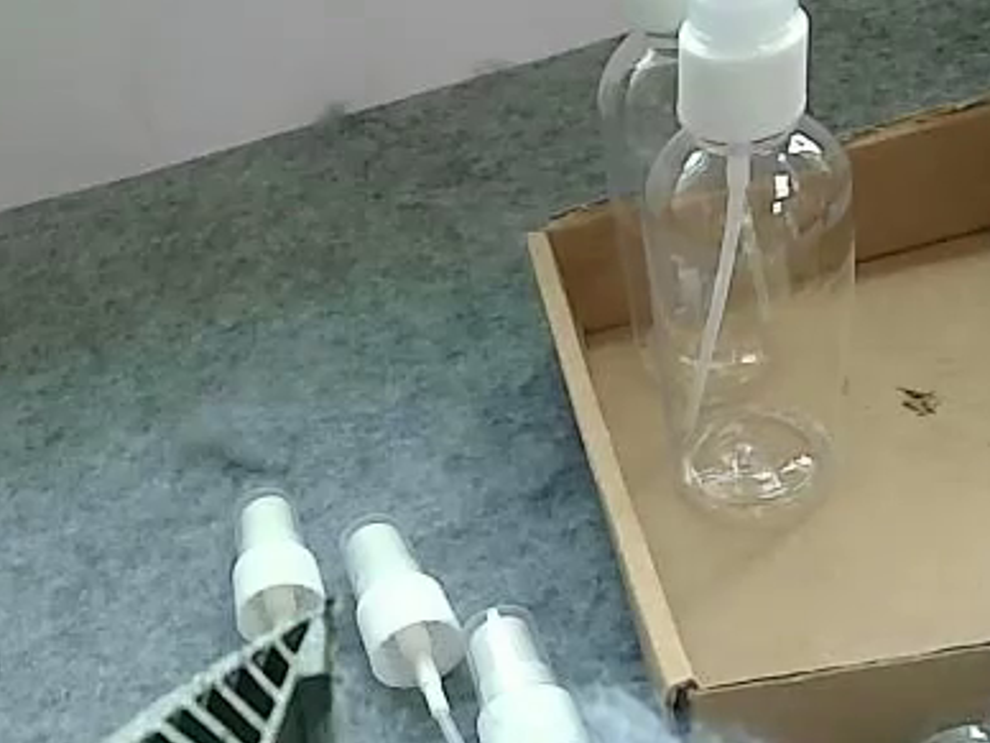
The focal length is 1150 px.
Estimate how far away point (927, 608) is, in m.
0.245
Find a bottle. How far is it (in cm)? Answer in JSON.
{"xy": [748, 225], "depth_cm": 21.8}
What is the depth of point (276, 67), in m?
0.447
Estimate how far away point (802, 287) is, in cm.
22.6
